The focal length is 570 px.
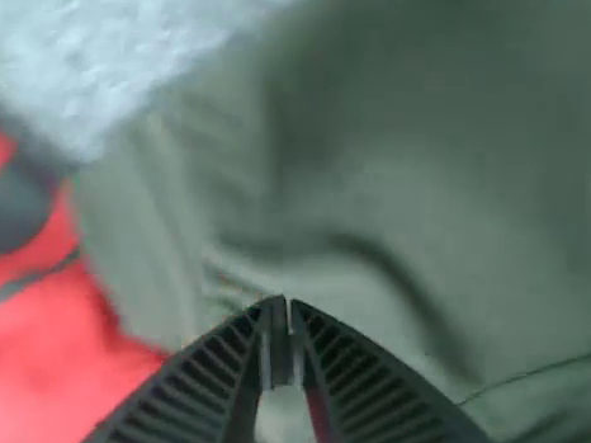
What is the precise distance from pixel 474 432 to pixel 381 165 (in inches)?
4.01

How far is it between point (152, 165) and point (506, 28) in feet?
0.38

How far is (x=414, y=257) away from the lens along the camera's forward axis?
180 millimetres

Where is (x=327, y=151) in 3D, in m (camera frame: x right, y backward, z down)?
(0.010, -0.178, -0.022)

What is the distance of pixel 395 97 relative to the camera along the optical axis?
0.17 m

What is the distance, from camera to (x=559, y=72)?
0.16m

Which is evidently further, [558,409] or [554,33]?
[558,409]

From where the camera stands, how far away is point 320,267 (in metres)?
0.18

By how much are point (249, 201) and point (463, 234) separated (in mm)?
69

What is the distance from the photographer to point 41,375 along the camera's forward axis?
0.506 ft

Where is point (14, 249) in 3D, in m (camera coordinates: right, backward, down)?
(-0.076, -0.160, 0.008)

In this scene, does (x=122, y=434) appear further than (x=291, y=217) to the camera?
No

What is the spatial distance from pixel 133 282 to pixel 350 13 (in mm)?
111

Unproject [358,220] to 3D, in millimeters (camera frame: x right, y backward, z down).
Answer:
(20, -180, 0)

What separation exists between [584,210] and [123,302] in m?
0.15

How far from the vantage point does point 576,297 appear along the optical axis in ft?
0.58

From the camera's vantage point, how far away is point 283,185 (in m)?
0.18

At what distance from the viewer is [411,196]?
0.18 meters

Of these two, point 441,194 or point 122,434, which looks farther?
point 441,194

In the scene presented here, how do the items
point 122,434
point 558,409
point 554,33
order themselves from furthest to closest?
1. point 558,409
2. point 554,33
3. point 122,434

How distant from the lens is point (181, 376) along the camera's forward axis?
10.3 cm

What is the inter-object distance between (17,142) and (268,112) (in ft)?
0.27

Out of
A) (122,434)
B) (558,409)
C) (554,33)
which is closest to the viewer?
(122,434)
